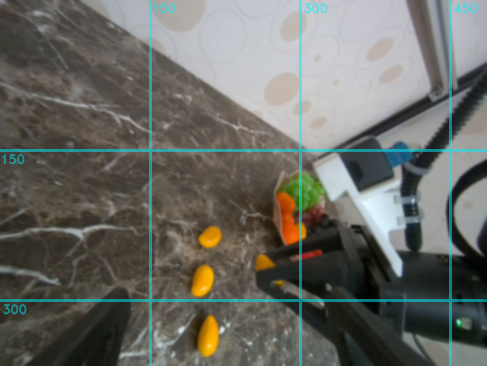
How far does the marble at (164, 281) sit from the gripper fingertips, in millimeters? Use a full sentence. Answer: Measured from the fingertips, the marble at (164, 281) is 196 millimetres away.
